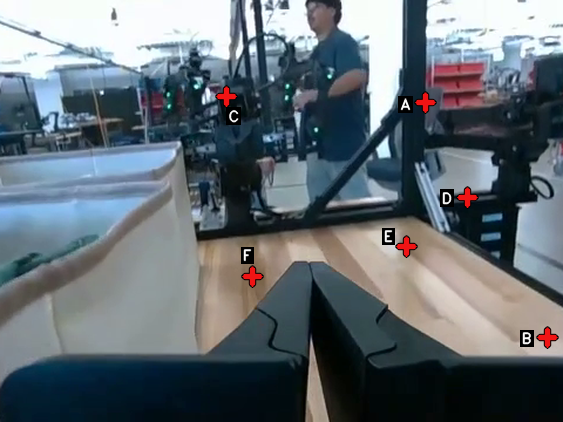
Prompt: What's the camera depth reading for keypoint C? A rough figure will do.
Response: 23 inches.

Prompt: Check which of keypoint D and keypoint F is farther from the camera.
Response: Keypoint D.

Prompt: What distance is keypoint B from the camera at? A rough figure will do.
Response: 15 inches.

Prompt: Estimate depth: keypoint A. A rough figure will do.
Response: 29 inches.

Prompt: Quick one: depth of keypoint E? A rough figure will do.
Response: 26 inches.

